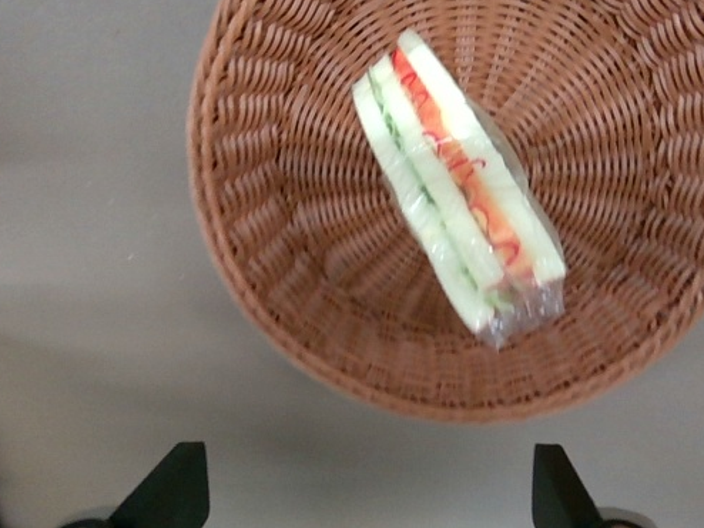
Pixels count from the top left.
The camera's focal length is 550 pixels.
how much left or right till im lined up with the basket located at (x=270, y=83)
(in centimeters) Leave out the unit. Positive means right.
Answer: -6.6
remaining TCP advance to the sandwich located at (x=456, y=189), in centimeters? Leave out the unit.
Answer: 9.0
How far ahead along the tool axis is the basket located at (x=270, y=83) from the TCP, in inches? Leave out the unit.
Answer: 6.3
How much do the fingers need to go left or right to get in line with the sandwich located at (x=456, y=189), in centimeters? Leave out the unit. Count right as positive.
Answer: 3.0
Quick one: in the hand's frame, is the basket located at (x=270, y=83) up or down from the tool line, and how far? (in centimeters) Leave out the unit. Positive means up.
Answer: 13.1
